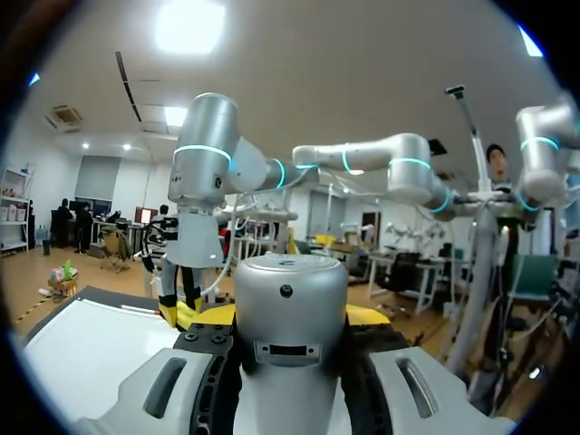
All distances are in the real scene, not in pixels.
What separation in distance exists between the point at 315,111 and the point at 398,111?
1.100 metres

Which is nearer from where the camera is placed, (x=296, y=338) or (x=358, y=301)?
(x=296, y=338)

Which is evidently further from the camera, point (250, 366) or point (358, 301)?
point (358, 301)

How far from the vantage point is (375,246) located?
4851 millimetres

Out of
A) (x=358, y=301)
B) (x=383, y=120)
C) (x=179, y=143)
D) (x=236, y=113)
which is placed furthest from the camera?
(x=358, y=301)

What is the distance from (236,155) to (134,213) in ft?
15.862

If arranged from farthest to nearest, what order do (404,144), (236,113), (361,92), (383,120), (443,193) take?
1. (383,120)
2. (361,92)
3. (443,193)
4. (404,144)
5. (236,113)

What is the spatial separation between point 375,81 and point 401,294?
3451 mm

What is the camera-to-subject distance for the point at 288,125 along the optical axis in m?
2.703

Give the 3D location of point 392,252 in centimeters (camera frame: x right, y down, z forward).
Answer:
(169.9, 48.7, 300.0)

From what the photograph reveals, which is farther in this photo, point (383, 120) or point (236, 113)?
point (383, 120)

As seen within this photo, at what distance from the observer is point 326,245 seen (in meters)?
4.465

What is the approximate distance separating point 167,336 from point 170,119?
332.2 centimetres

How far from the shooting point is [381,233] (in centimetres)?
506.8

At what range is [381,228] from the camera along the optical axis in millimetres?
5066

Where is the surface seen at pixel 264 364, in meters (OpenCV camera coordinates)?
(-0.013, 0.060, 0.066)

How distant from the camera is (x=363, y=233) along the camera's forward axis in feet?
17.170

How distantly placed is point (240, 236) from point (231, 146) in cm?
457.2

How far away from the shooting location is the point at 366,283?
4037mm

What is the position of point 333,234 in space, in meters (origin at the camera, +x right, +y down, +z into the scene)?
(1.043, 0.266, 5.037)

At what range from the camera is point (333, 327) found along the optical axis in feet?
0.235

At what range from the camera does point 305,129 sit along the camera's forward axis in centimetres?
276.4

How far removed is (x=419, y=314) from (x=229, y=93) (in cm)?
390.0
